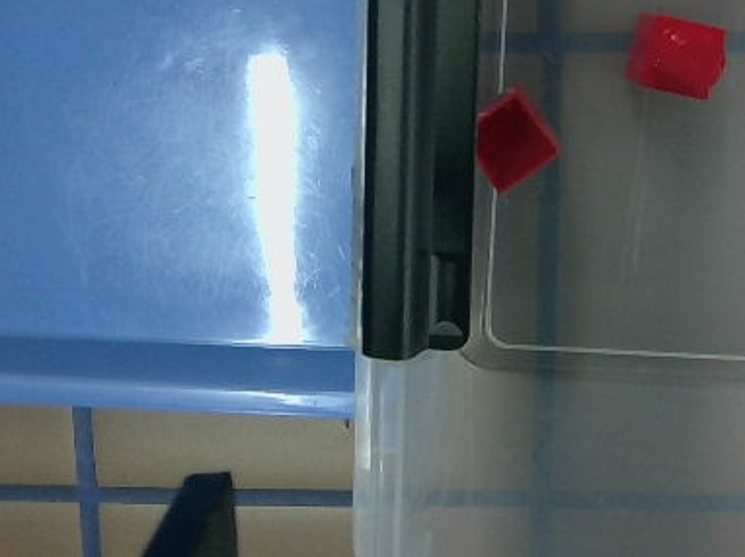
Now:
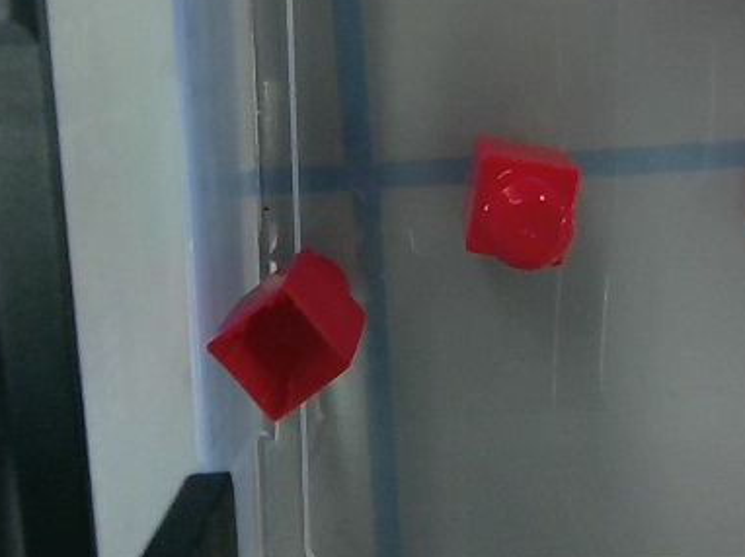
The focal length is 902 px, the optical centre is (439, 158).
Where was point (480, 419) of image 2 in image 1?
[624, 233]
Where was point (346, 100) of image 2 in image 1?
out of view
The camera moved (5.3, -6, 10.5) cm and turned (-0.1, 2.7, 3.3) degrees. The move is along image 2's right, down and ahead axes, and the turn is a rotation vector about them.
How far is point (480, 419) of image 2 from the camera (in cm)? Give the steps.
Match in image 1: (624, 233)
Lens distortion: small
Without the rotation = (624, 233) rotated by (0.1, -2.7, -3.3) degrees = (584, 221)
Parallax in y = 221 - 419 = -198 px
Pixels from centre = 221 - 158 = 63 px
Depth = (focal length · move down - pixels from centre · move ahead) / parallax = (902 · (-6) - 63 · 10.5) / (-198) = (-5412 - 661.5) / (-198) = -6073.5 / (-198) = 30.7 cm
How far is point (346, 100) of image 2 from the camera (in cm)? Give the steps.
Match in image 1: out of view, so can't triangulate
Estimated depth ≈ 28.7 cm
